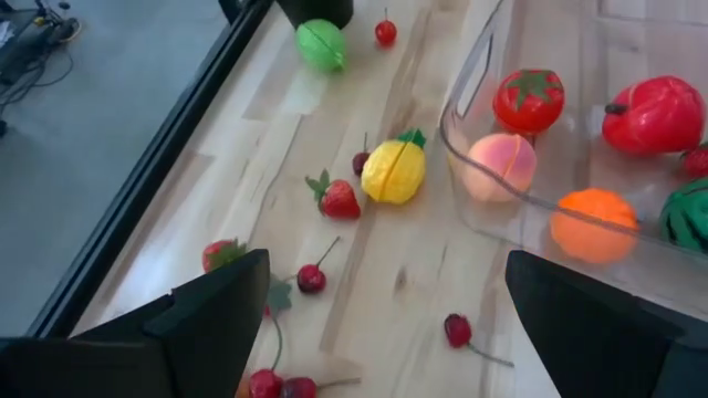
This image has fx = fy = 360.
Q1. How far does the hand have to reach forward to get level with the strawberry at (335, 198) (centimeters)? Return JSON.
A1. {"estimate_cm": 18.6}

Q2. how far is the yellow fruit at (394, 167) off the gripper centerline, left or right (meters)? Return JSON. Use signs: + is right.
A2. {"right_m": 0.019}

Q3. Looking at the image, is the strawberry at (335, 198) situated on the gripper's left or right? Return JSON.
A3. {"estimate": "left"}

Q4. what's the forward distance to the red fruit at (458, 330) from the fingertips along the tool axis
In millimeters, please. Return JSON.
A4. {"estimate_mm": 101}

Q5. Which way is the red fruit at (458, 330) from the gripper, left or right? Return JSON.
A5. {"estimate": "right"}

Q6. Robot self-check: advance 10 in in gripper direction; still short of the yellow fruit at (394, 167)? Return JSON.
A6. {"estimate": false}

